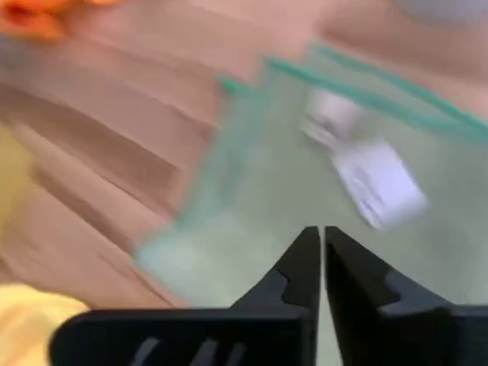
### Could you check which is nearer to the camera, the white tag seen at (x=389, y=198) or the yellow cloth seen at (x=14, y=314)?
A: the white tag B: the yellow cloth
A: the white tag

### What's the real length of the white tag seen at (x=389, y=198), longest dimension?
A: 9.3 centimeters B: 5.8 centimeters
B: 5.8 centimeters

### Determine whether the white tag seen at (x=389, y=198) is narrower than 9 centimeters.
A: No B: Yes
B: Yes

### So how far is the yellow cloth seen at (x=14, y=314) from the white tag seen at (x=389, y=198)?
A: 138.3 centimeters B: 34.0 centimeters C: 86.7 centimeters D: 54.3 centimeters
B: 34.0 centimeters

